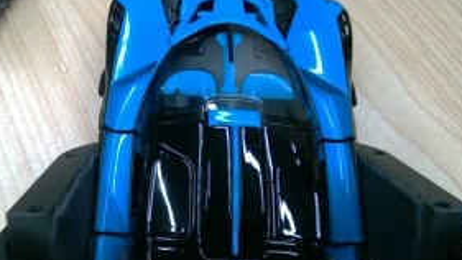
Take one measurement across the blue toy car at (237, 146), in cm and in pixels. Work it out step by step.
Physical size ≈ 5.7 cm
Opposite edges: (101, 146), (352, 146)
Apparent size = 352 − 101 = 251 px
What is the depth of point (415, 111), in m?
0.117
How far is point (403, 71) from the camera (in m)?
0.121
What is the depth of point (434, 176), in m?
0.111
